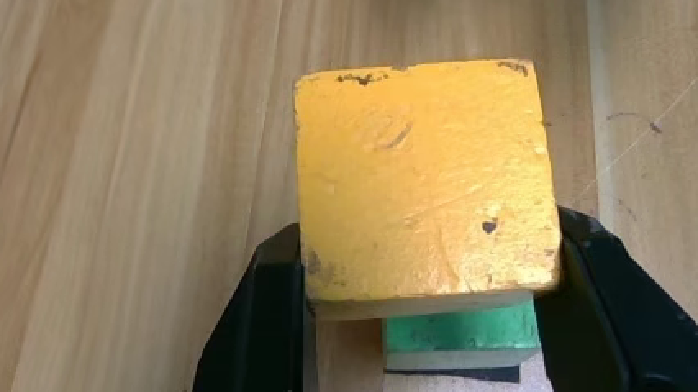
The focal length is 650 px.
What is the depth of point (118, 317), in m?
0.249
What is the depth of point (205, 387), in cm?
9.0
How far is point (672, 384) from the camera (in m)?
0.082
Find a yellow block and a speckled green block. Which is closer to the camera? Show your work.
Yellow block: pixel (426, 202), depth ≈ 11.7 cm
Speckled green block: pixel (500, 337), depth ≈ 16.0 cm
Depths: 11.7 < 16.0
Answer: yellow block
